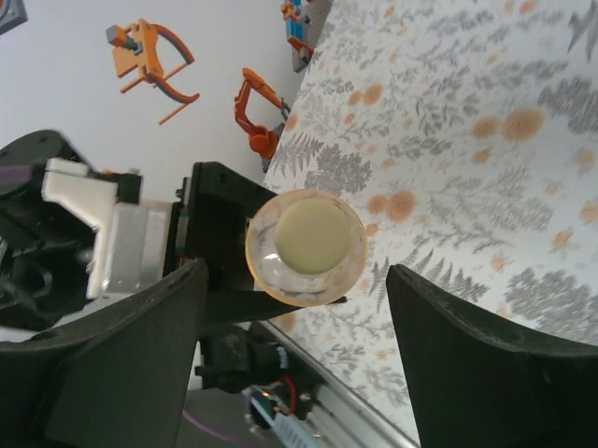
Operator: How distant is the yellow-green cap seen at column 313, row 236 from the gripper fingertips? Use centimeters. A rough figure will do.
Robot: 2cm
